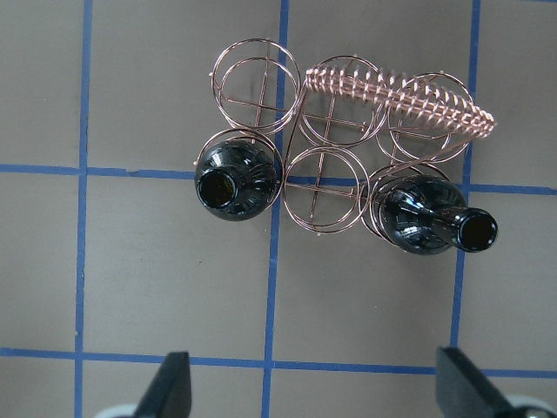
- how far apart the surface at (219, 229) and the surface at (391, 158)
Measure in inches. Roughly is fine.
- Around 9 inches
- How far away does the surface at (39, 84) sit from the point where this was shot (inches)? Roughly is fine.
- Around 20 inches
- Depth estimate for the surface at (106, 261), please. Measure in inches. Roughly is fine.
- Around 20 inches
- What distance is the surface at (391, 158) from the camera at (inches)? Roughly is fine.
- Around 20 inches
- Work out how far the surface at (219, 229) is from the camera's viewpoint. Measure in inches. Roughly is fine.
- Around 20 inches
